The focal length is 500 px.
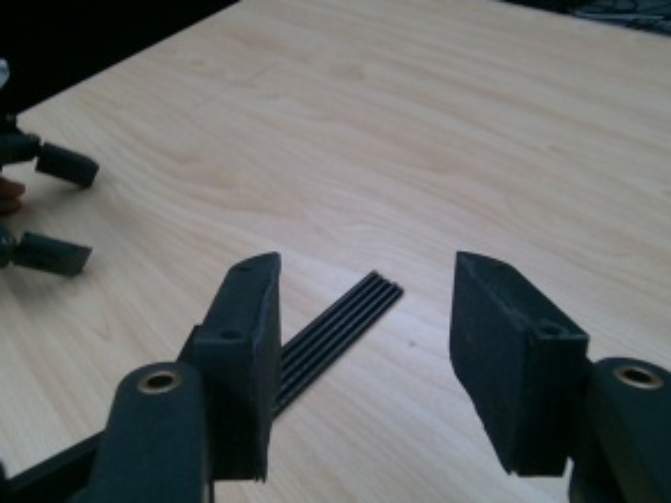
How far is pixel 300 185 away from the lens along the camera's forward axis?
352 mm

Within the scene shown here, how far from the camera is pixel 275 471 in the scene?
0.222m

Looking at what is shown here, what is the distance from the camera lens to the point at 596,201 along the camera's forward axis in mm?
307

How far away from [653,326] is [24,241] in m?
0.345

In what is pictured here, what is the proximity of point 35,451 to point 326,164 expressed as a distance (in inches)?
9.72

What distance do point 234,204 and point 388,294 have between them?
0.135 m

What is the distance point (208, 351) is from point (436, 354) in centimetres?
19.8

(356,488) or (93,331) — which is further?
(93,331)

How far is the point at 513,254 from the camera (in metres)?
0.288

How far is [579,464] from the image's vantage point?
7.0 cm

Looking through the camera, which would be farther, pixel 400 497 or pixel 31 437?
pixel 31 437

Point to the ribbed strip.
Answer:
(335, 333)

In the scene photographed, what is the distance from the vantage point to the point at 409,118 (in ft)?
1.275

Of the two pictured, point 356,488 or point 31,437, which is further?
point 31,437

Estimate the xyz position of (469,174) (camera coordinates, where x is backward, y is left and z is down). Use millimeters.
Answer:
(-338, -89, -52)

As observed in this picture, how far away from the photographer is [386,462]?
219mm

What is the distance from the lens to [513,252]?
0.289 meters

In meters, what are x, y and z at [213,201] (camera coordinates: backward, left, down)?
(-0.354, 0.087, -0.035)
